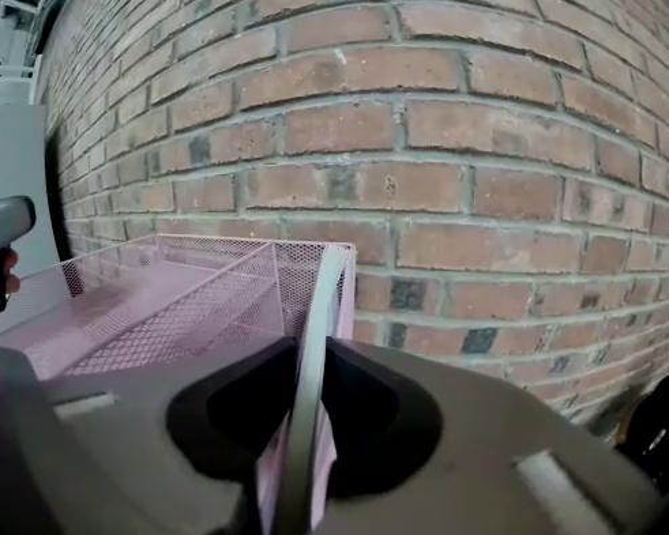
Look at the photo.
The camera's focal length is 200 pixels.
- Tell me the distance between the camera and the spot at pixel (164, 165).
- Roughly 21.7 centimetres from the viewpoint.
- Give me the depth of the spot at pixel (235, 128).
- It's about 18.5 centimetres away.
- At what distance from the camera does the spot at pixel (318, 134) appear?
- About 17.7 centimetres.
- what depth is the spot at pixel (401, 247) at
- I'd say 20.8 centimetres.
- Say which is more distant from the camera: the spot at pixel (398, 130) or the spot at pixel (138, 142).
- The spot at pixel (138, 142) is further away.
